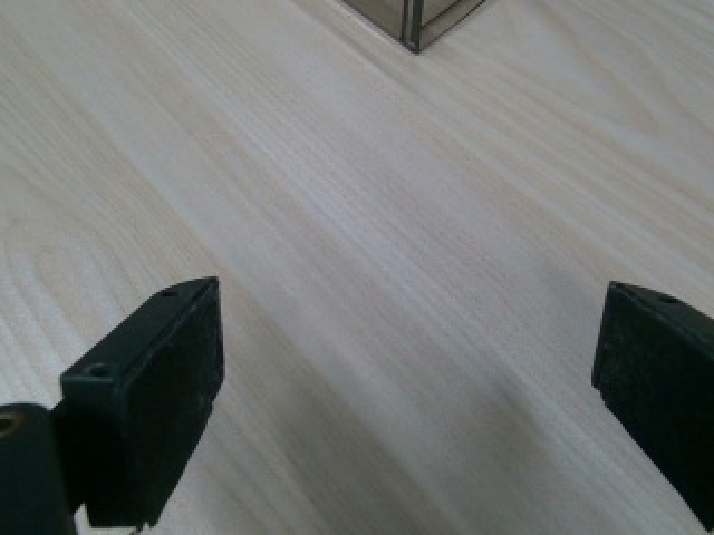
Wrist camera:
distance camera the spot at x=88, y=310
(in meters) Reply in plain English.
Approximately 0.132 m.
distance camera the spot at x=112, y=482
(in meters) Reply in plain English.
Approximately 0.065 m.
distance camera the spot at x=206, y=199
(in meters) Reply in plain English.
Approximately 0.145 m.
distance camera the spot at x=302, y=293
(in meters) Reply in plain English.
Approximately 0.134 m.
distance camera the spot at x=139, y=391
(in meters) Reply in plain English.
Approximately 0.065 m.
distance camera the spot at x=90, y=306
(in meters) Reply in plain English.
Approximately 0.133 m.
